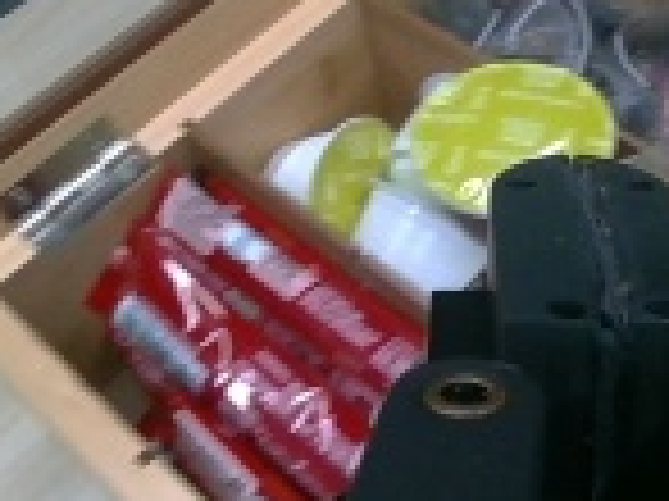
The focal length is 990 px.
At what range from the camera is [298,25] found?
0.31 metres

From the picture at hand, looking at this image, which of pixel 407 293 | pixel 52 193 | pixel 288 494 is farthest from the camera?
pixel 52 193

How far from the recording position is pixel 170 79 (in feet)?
0.96

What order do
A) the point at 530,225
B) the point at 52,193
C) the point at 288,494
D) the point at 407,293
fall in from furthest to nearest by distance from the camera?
1. the point at 52,193
2. the point at 407,293
3. the point at 288,494
4. the point at 530,225

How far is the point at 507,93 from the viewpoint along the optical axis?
0.26m

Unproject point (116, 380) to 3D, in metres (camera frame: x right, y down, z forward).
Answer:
(-0.062, 0.037, 0.305)

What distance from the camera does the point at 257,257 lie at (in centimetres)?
26.1

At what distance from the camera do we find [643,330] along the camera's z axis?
7.9cm

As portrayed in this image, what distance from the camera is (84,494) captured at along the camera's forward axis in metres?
0.32

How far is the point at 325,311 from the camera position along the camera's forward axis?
0.812ft

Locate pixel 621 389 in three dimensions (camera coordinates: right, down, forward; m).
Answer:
(0.024, 0.012, 0.081)

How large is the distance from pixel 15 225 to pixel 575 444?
0.23 meters

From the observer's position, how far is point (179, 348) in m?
0.24

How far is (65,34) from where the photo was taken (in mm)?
289

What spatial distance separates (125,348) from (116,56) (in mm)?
87

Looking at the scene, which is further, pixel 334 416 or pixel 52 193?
pixel 52 193

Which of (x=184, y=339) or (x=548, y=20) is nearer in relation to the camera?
(x=184, y=339)

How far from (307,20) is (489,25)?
0.06 metres

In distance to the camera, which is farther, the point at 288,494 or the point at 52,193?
the point at 52,193

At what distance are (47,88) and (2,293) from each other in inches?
2.23

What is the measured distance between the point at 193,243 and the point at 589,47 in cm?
13.5

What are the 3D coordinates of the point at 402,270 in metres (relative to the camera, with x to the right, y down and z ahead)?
(0.019, 0.005, 0.271)

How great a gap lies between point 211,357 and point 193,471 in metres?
0.03
